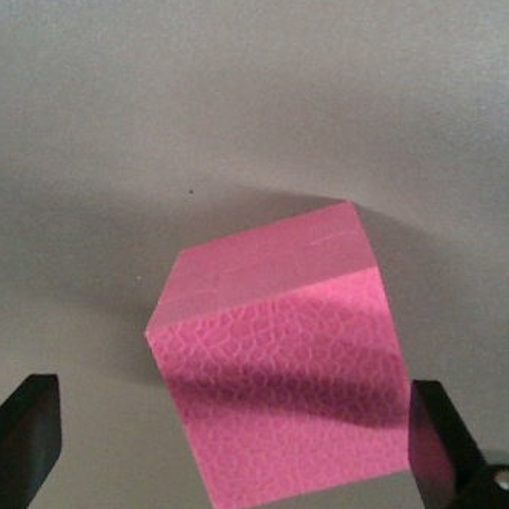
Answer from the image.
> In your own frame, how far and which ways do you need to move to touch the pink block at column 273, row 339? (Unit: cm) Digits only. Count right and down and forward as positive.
[1.0, -2.4, -1.2]
